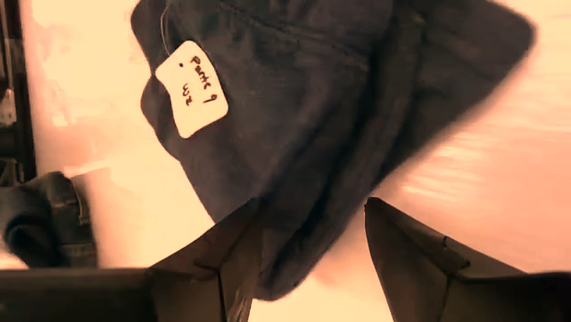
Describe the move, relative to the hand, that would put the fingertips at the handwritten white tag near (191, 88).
To get to the handwritten white tag near (191, 88): 6.5 cm to the left, 3.7 cm up and 7.4 cm forward.
